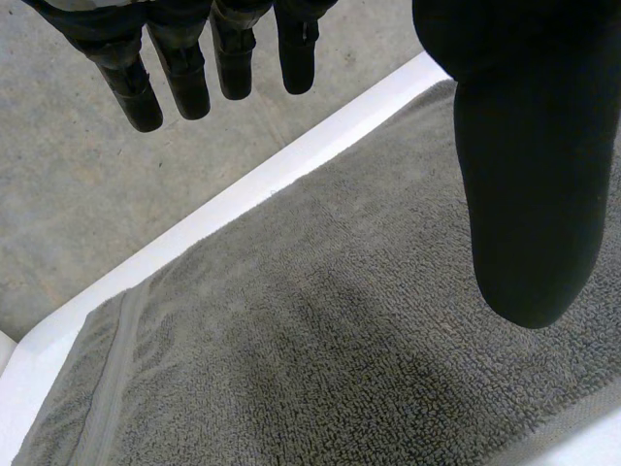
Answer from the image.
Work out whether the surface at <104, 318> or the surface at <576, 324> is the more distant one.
surface at <104, 318>
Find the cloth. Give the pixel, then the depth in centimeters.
<320, 350>, 22.4 centimeters
